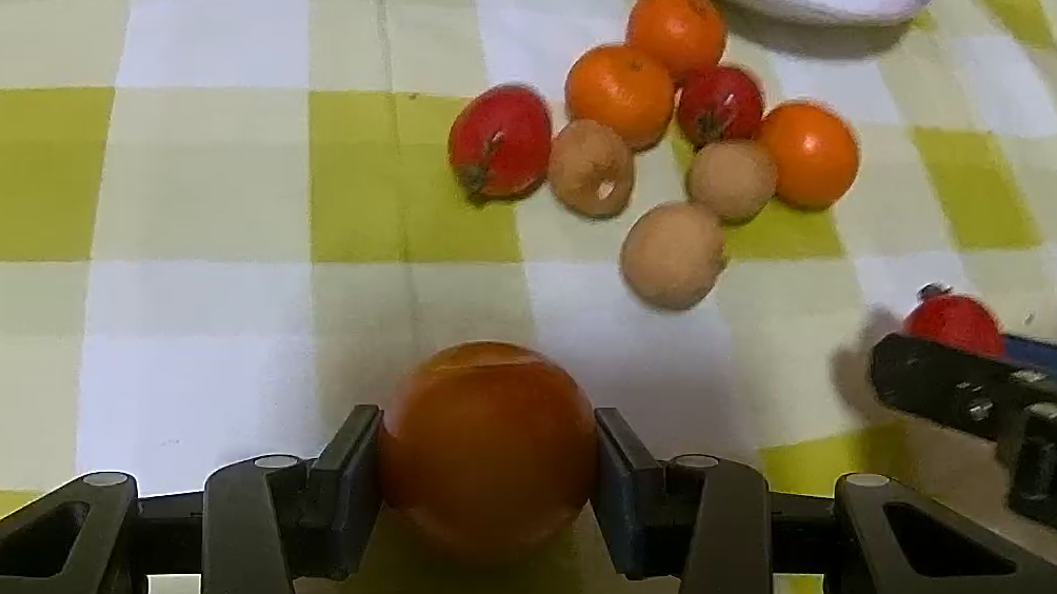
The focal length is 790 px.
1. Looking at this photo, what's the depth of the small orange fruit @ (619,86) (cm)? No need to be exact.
about 22 centimeters
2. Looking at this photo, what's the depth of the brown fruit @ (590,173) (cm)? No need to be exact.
about 21 centimeters
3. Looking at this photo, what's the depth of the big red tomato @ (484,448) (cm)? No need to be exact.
about 13 centimeters
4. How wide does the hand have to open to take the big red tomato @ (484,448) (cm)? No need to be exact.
about 4 centimeters
